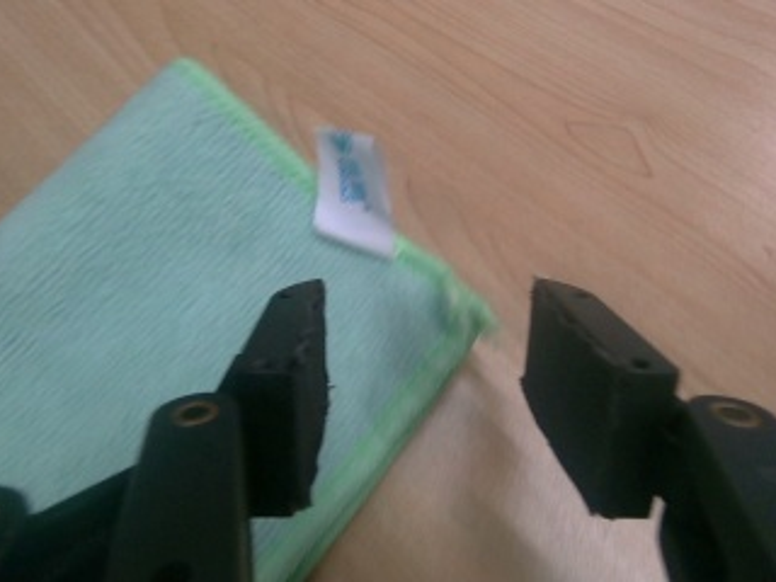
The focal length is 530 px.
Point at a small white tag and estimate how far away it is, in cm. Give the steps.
Position in the image: (352, 207)
Edges: (318, 194), (386, 194)
Span in the image = 386 - 318 = 68 px
Actual span ≈ 2.1 cm
Distance = focal length × actual span / span in the image = 530 × 2.1 / 68 = 16.4 cm
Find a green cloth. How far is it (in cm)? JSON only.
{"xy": [86, 321], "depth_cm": 14.7}
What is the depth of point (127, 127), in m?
0.18
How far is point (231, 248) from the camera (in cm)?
15.5
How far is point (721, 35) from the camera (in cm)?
18.7
